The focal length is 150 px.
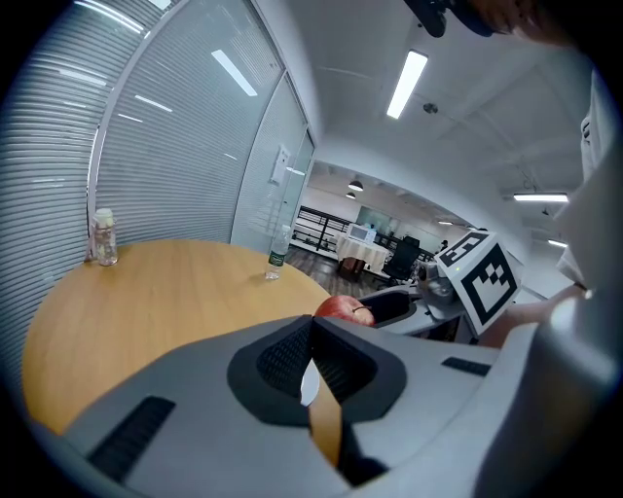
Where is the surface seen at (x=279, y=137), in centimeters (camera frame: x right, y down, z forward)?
(-36.1, -126.5, 143.3)

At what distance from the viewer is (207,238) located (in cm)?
101.9

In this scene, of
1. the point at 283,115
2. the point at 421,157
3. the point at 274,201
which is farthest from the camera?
the point at 421,157

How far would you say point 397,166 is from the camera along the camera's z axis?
8.505ft

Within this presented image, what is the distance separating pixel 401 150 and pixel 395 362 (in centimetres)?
370.5

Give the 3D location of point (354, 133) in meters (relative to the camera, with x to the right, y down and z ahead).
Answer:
(0.922, -2.437, 2.603)

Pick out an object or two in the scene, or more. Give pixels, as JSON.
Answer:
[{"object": "apple", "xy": [340, 307]}]

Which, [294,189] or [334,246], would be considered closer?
[294,189]

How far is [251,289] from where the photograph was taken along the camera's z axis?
0.486 metres

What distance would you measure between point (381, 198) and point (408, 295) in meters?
4.443

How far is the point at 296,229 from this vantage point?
3682mm

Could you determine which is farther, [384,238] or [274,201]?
[384,238]

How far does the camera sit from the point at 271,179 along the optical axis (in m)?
1.651

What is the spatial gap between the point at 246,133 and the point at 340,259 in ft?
6.901

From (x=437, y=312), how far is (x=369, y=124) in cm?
374.6

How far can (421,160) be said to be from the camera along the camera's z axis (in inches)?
95.33

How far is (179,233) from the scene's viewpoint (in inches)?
29.55

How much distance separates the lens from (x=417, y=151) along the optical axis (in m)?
2.379
